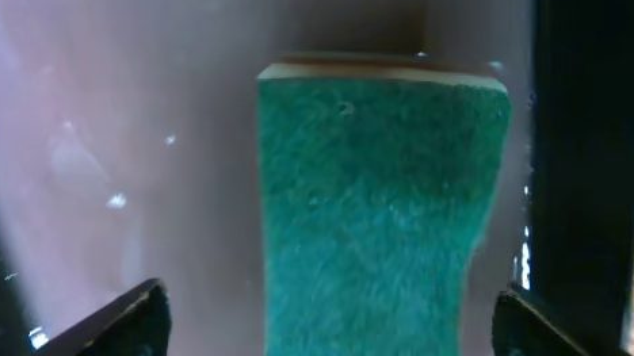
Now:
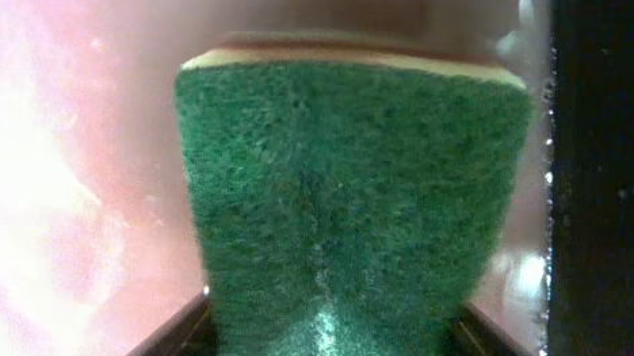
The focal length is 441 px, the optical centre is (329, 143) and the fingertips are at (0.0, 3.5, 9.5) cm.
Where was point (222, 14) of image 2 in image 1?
[261, 15]
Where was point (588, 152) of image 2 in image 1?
[556, 138]
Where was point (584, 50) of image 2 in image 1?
[556, 42]
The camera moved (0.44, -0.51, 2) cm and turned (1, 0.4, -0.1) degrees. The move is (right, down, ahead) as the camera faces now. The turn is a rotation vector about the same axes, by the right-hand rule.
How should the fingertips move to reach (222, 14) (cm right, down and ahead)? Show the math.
In image 1: (261, 15)
Lens distortion: small
Without the rotation = (261, 15) rotated by (-1, -0.4, 0.1) degrees = (258, 23)
Parallax in x = 258 − 222 = 36 px
Pixels from centre = 258 − 329 = -71 px
Depth = (focal length × move right − pixels from centre × move ahead) ÷ parallax = (441 × 0.44 − (-71) × 2) ÷ 36 = (194.04 − (-142)) ÷ 36 = 336.04 ÷ 36 = 9.3 cm
Right of the camera = (x − centre x) × depth ÷ focal length = (222 − 329) × 9.3 ÷ 441 = -2.3 cm
Down from the camera = (y − centre y) × depth ÷ focal length = (14 − 143) × 9.3 ÷ 441 = -2.7 cm
Offset = (right, down, depth) − fingertips = (-2.3, -2.7, 9.3) − (0.0, 3.5, 9.5) = (-2.3, -6.2, -0.2) cm
If I closed now, would that point be between the fingertips? no
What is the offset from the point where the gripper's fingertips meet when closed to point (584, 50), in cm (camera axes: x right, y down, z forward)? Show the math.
In image 1: (556, 42)
Lens distortion: small
Without the rotation = (556, 42) rotated by (-1, -0.4, 0.1) degrees = (551, 51)
Parallax in x = 551 − 584 = -33 px
Pixels from centre = 551 − 329 = 222 px
Depth = (focal length × move right − pixels from centre × move ahead) ÷ parallax = (441 × 0.44 − 222 × 2) ÷ (-33) = (194.04 − 444) ÷ (-33) = -249.96 ÷ (-33) = 7.6 cm
Right of the camera = (x − centre x) × depth ÷ focal length = (584 − 329) × 7.6 ÷ 441 = 4.4 cm
Down from the camera = (y − centre y) × depth ÷ focal length = (50 − 143) × 7.6 ÷ 441 = -1.6 cm
Offset = (right, down, depth) − fingertips = (4.4, -1.6, 7.6) − (0.0, 3.5, 9.5) = (4.4, -5.1, -1.9) cm
If I closed now, would that point be between the fingertips? no
